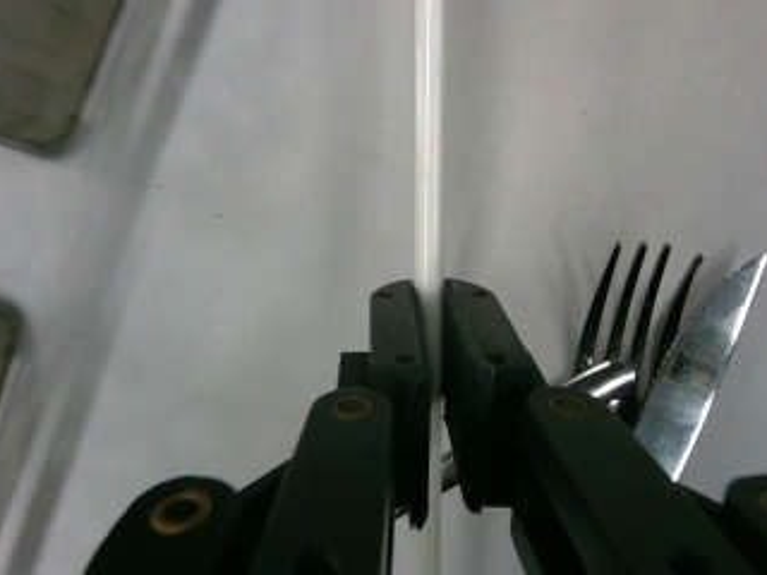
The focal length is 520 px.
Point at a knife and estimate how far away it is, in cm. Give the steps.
Location: (703, 360)
Endpoints: (672, 347), (725, 369)
Span in pixels = sqrt((725 - 672)^2 + (369 - 347)^2) = 57 px
Actual span: about 1.4 cm
Distance = focal length * actual span / span in pixels = 520 * 1.4 / 57 = 12.8 cm
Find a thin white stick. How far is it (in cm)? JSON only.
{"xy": [425, 180], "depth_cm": 9.4}
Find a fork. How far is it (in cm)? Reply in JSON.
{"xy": [631, 298], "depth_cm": 13.3}
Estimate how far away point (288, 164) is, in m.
0.14
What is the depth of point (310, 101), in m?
0.14
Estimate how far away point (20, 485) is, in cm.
14.6
